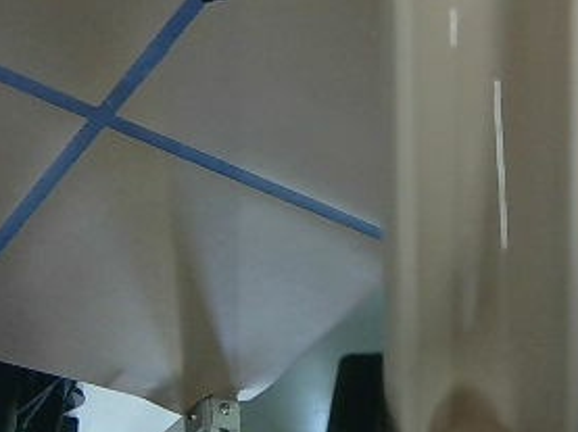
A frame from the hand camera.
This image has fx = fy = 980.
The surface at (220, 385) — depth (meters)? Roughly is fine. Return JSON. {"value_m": 0.77}
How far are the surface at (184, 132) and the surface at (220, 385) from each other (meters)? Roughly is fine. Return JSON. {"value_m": 0.27}
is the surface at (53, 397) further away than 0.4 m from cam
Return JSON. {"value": true}
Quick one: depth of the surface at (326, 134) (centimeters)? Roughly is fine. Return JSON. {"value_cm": 58}
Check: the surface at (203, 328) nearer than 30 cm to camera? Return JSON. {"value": false}
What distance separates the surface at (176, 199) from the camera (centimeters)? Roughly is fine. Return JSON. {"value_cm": 61}
